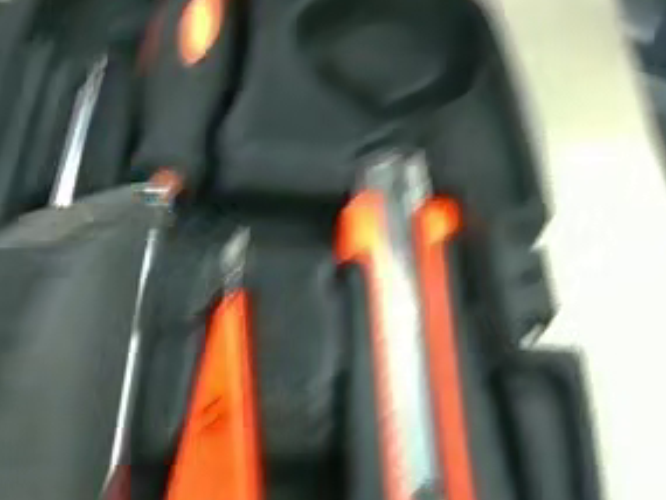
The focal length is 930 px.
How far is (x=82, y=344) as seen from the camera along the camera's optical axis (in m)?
0.081

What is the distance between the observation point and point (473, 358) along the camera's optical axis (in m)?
0.210

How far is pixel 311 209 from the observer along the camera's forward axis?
0.237 meters

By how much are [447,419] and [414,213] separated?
54 millimetres

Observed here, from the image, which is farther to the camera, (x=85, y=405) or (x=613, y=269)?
(x=613, y=269)

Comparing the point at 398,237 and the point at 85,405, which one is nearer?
the point at 85,405

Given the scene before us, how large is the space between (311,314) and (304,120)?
0.061 m

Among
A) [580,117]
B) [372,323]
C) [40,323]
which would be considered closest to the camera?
[40,323]

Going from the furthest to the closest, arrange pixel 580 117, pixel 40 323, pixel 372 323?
pixel 580 117, pixel 372 323, pixel 40 323

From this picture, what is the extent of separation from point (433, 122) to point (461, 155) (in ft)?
0.047

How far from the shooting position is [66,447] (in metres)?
0.079

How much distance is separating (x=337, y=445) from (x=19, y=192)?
9.7 cm

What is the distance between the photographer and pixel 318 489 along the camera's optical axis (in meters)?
0.194

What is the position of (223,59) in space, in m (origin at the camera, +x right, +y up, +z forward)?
(-0.031, 0.053, 0.258)

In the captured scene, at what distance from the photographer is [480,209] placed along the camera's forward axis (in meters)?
0.233

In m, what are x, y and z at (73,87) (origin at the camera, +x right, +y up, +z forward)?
(-0.069, 0.044, 0.249)

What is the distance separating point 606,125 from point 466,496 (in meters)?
0.144

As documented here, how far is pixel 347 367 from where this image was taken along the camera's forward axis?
0.204 metres

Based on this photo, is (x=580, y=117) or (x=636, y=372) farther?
(x=580, y=117)

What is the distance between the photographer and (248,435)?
19.2 centimetres

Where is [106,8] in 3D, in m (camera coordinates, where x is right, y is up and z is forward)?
(-0.067, 0.072, 0.273)

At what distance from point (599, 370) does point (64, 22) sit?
0.175 m

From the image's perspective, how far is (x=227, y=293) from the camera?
0.212 metres
